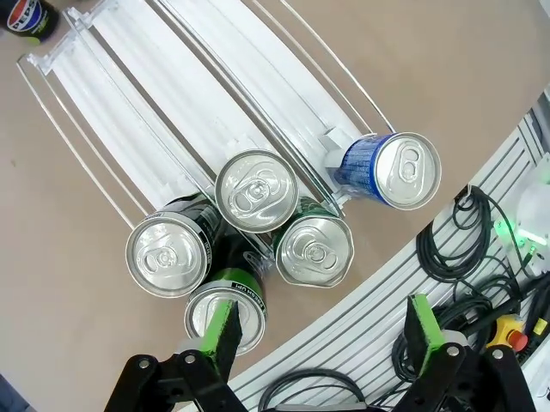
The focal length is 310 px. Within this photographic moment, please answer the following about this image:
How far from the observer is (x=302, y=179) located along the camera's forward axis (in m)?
0.318

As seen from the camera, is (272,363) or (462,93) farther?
(272,363)

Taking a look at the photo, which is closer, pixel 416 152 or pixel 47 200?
pixel 416 152

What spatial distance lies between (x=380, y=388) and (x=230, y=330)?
23.12 inches

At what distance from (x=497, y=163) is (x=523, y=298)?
296mm

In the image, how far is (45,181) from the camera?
307 mm

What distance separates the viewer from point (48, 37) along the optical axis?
0.275m

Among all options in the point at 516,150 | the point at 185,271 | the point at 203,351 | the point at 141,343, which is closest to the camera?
the point at 203,351

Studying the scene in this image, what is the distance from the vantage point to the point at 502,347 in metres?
0.080

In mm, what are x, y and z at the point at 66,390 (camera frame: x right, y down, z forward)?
(-329, 285, 355)

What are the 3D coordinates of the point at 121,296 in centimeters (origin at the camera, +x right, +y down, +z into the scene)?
(-18.4, 10.4, 33.6)

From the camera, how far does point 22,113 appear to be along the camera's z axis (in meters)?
0.290

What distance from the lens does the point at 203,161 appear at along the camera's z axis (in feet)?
1.011

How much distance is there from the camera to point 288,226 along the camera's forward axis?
19.2 centimetres

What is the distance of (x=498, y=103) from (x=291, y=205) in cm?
35.5

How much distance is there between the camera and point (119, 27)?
278 mm

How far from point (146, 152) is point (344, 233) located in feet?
0.730

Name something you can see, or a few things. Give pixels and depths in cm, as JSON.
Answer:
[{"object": "cans", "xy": [255, 190], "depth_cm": 18.3}, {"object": "rack", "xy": [163, 90], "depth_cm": 29.5}, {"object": "tabletop", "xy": [430, 61], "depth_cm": 31.5}]
